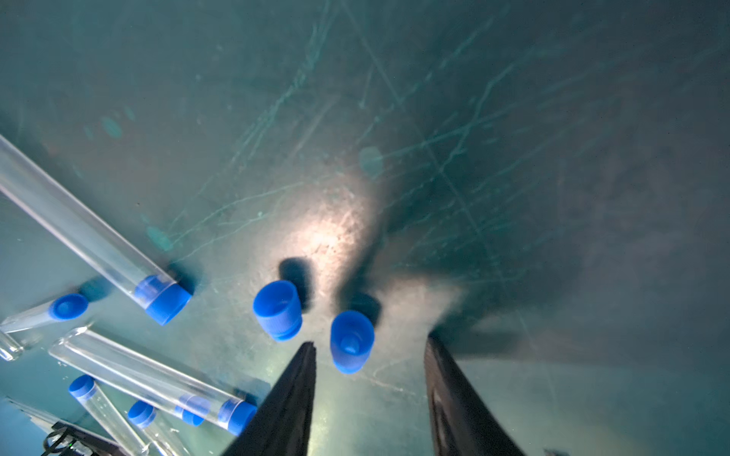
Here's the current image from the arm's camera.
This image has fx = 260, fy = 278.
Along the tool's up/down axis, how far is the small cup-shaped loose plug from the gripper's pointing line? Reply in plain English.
Looks like 0.012 m up.
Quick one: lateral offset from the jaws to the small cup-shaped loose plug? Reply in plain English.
From here, 0.005 m to the left.
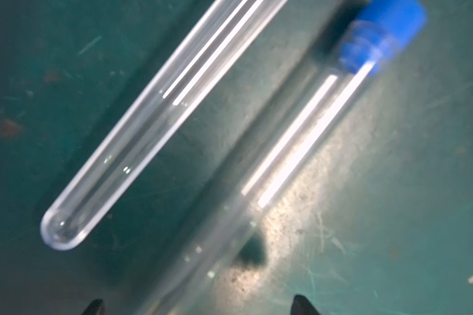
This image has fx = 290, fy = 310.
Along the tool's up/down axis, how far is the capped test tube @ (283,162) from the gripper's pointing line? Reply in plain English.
Looks like 0.032 m up.
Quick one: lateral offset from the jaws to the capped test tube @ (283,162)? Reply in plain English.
From here, 0.029 m to the right.
